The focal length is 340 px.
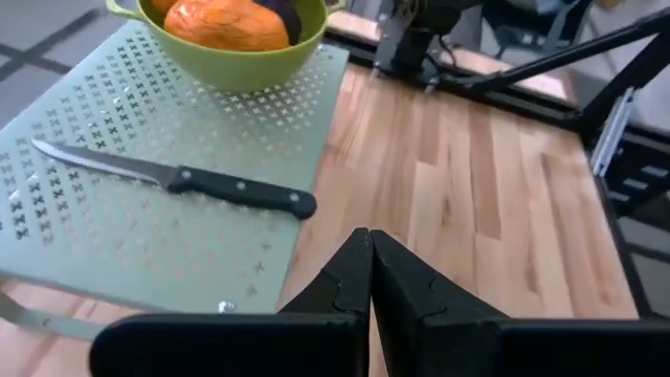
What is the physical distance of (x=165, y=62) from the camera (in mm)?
331

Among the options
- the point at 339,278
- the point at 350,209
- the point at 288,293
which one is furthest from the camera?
the point at 350,209

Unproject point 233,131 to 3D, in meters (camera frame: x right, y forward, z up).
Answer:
(-0.088, 0.289, 0.051)

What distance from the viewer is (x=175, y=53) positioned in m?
0.251

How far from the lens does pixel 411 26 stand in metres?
0.587

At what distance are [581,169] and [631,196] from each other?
0.274m

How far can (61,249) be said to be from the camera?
20.4 cm

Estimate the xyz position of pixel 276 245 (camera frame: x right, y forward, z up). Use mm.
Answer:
(-42, 235, -37)

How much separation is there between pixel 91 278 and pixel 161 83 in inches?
7.44

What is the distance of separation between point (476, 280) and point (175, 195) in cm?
36.2

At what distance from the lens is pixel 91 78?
295 millimetres

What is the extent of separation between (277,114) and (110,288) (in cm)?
18.8

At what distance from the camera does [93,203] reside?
0.226m

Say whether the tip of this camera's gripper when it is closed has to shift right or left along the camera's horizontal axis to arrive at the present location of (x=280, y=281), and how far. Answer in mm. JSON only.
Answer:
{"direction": "left", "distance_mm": 48}

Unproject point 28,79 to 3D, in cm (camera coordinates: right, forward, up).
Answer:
(-141.7, 154.1, 51.7)

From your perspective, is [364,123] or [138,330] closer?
[138,330]

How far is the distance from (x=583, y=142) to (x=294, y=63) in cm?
65.0

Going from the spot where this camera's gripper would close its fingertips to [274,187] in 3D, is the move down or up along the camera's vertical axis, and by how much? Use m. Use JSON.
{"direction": "up", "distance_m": 0.022}

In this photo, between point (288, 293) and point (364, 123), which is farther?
point (364, 123)

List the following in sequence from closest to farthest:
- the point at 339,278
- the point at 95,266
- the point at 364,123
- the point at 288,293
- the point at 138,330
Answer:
1. the point at 138,330
2. the point at 339,278
3. the point at 95,266
4. the point at 288,293
5. the point at 364,123

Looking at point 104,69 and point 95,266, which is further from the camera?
point 104,69

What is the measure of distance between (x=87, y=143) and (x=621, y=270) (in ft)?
2.156

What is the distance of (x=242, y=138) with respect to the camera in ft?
0.939

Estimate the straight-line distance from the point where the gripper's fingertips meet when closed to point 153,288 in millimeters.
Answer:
156

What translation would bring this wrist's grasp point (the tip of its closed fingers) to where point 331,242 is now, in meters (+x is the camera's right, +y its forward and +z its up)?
(-0.018, 0.308, -0.043)

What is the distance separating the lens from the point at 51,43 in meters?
1.711

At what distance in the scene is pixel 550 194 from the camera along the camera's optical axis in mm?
550
